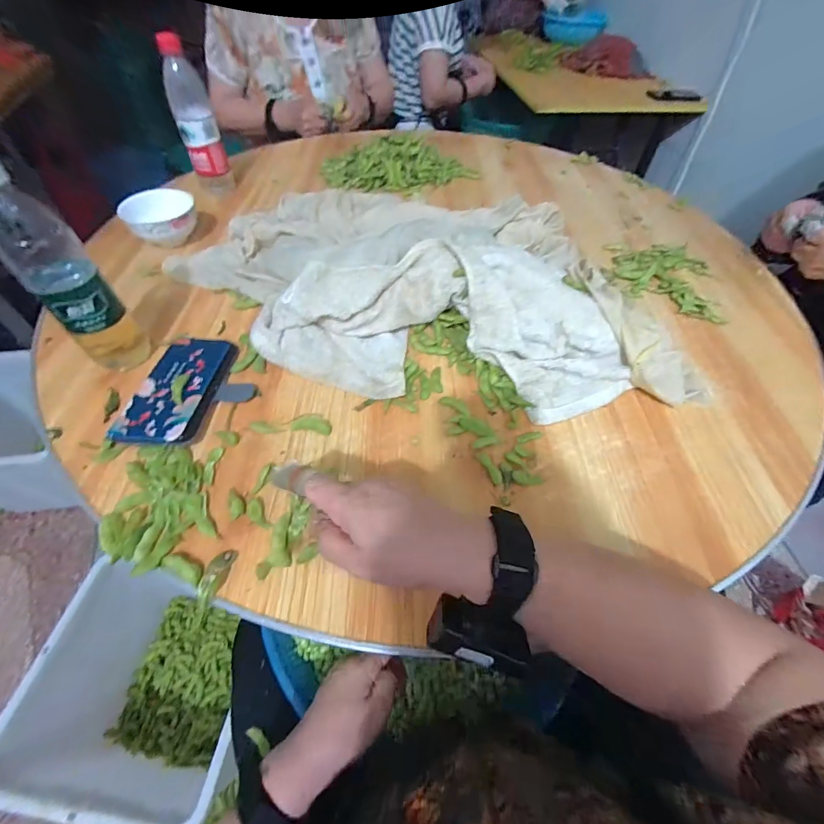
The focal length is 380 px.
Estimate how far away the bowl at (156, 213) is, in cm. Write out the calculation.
Edge pixels: (116, 214), (197, 214)
True size ≈ 13.2 cm
Size in the image = 197 - 116 = 81 px
Depth = focal length * true size / size in the image = 380 * 13.2 / 81 = 61.9 cm
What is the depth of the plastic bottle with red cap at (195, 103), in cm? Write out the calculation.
Edge pixels: (164, 31), (220, 193)
True size ≈ 30.8 cm
Size in the image = sqrt((220 - 164)^2 + (193 - 31)^2) = 171 px
Depth = focal length * true size / size in the image = 380 * 30.8 / 171 = 68.4 cm
